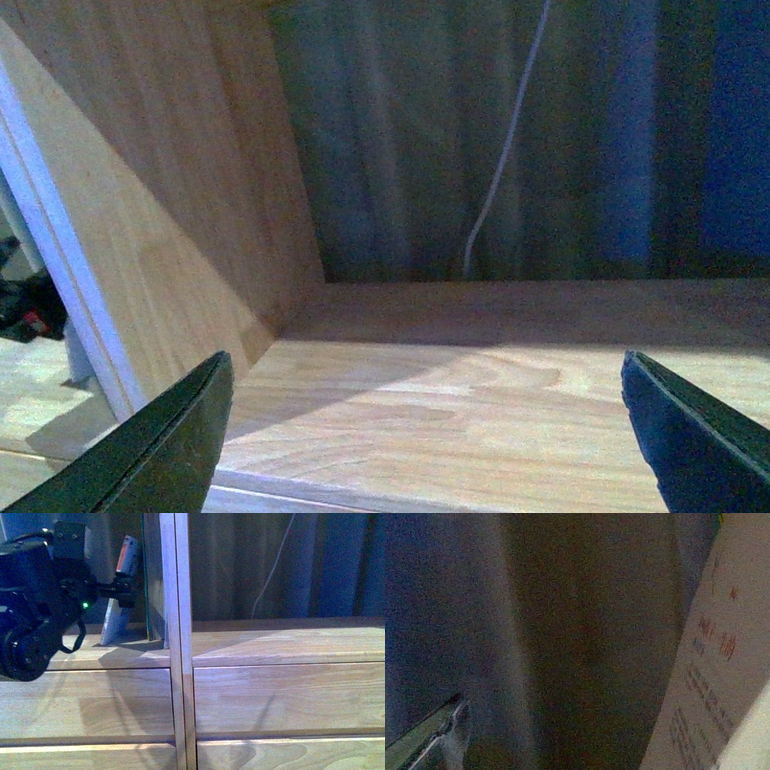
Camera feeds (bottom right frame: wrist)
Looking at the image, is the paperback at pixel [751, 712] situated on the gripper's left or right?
right
